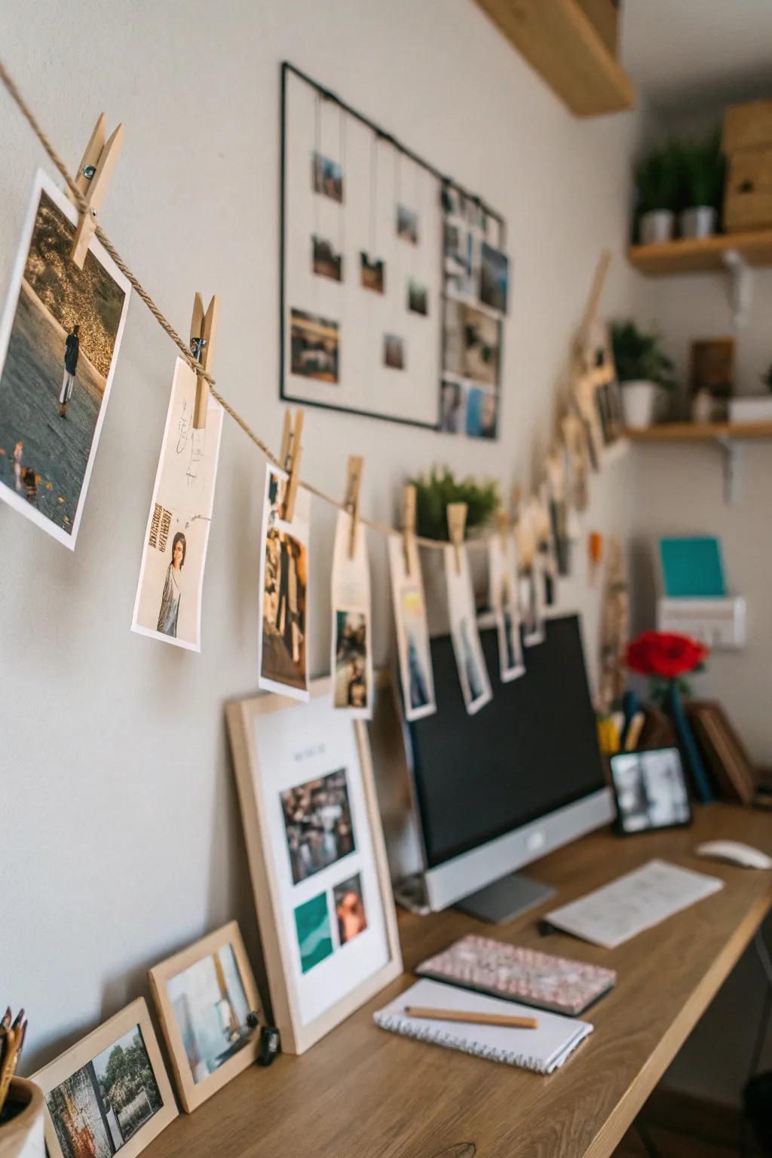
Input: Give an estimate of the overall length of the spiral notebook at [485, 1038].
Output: about 0.20m
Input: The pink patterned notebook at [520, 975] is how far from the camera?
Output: about 1.69m
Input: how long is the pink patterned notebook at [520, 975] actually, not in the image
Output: about 0.21m
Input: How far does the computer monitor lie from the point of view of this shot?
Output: about 1.97m
